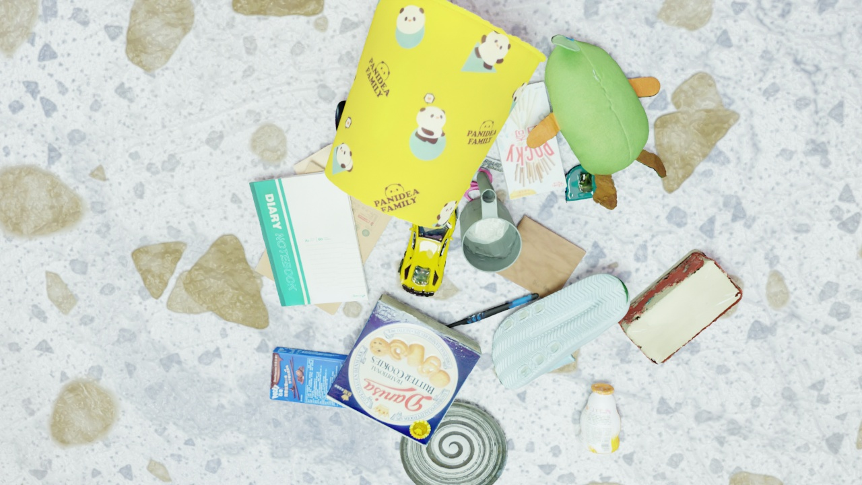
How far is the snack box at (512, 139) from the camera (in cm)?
90.0
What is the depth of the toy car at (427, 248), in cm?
94.7
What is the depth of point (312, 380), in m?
0.999
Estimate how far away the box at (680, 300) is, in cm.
92.5
